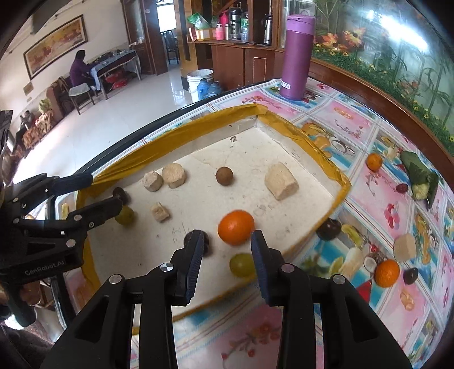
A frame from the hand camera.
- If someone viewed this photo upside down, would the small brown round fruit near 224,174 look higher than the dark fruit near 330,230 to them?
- No.
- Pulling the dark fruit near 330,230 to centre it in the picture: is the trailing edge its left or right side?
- Right.
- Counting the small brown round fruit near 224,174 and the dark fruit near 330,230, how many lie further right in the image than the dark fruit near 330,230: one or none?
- None.
